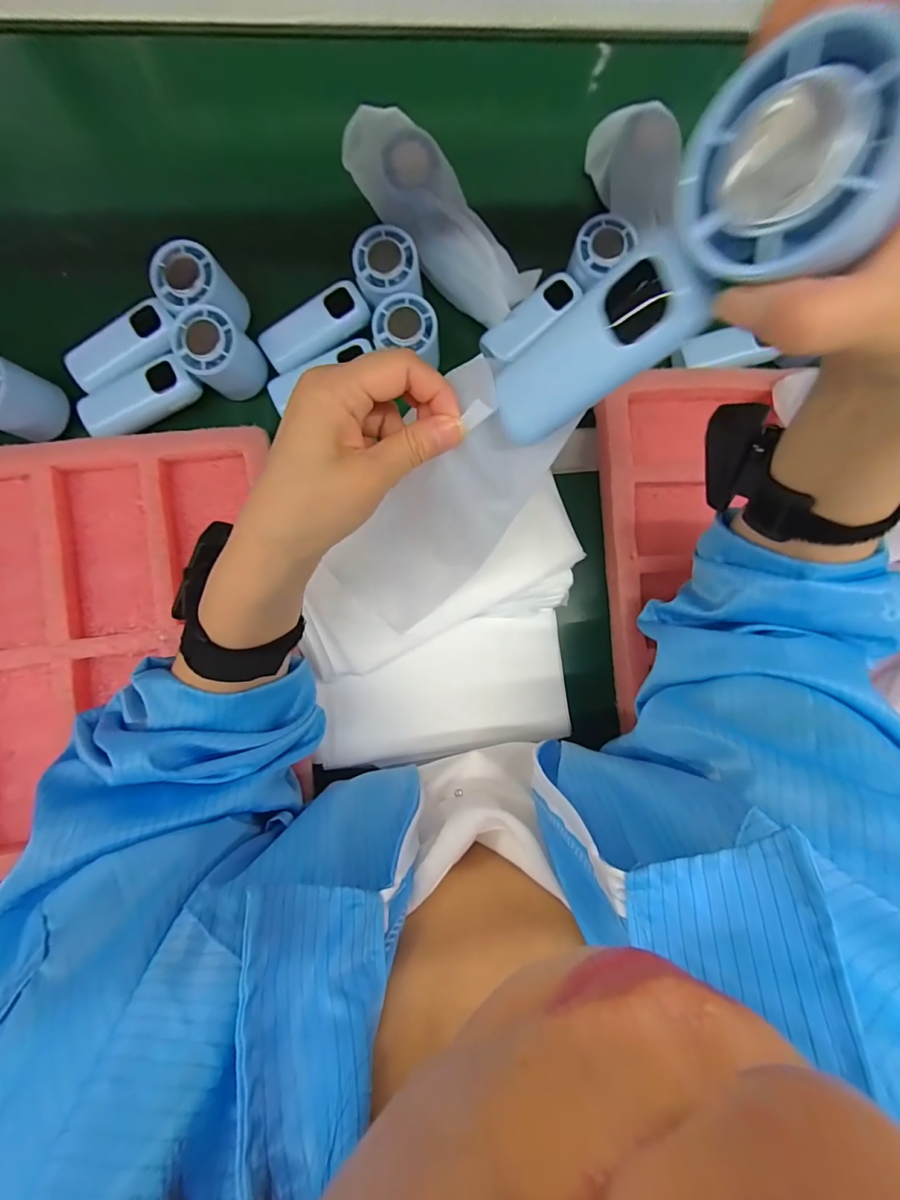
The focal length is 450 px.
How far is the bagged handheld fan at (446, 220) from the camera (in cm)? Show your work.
Edge pixels: (356, 110), (513, 308)
Actual span ≈ 22.3 cm
Apparent span = sqrt((513 - 356)^2 + (308 - 110)^2) = 253 px
Distance = focal length * actual span / apparent span = 450 * 22.3 / 253 = 39.7 cm
